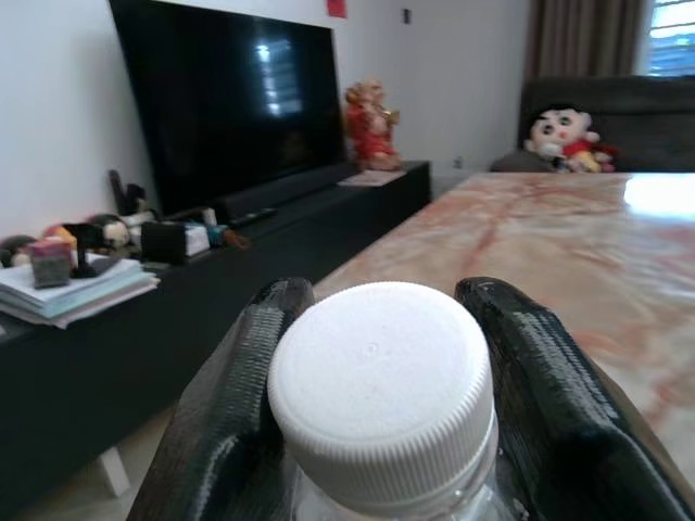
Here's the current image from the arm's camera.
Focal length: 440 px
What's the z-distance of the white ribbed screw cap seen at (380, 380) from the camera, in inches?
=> 2.4 inches
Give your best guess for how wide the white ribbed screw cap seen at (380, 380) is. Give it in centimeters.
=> 3.0 centimeters
